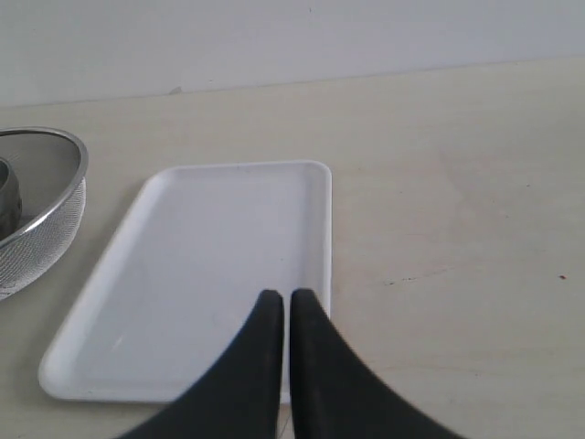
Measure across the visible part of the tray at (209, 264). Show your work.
Physical size ≈ 19.1 cm
Opposite edges: (88, 279), (331, 283)
Size in the image = √((331 - 88)² + (283 - 279)²) = 243 px
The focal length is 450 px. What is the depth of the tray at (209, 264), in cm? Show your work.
Depth = focal length · physical size / size in the image = 450 · 19.1 / 243 = 35.4 cm
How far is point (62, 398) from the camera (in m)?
0.281
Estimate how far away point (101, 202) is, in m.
0.455
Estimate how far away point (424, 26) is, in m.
0.558
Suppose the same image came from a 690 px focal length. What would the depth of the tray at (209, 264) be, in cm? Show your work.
Depth = focal length · physical size / size in the image = 690 · 19.1 / 243 = 54.2 cm
